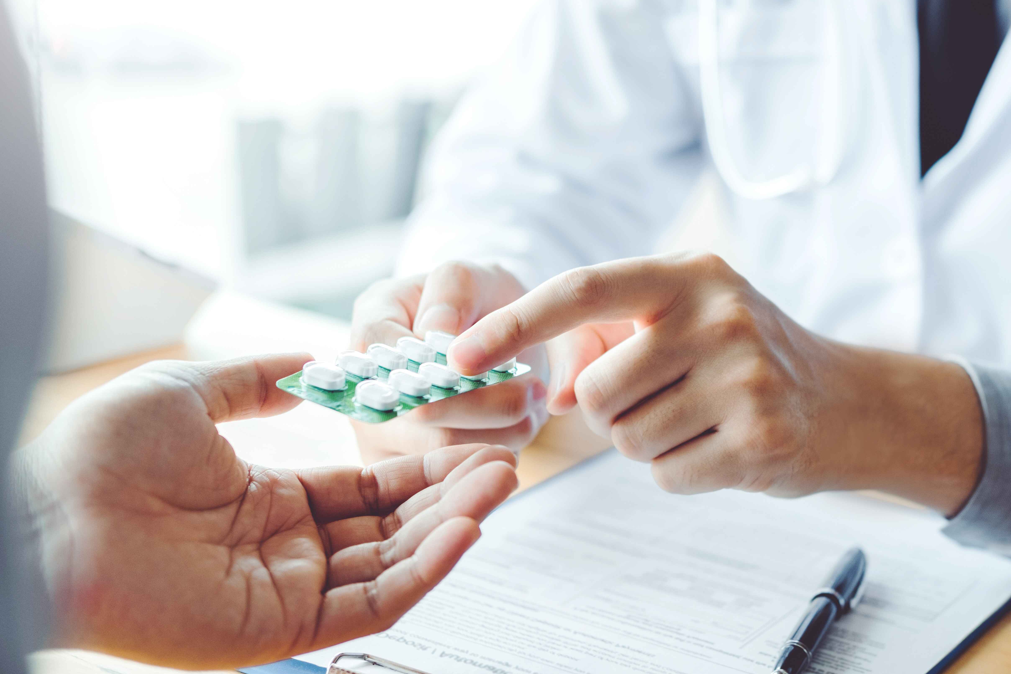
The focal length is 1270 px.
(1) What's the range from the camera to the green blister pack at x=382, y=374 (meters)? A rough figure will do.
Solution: 0.43 m.
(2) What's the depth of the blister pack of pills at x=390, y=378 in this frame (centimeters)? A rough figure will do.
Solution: 42 cm.
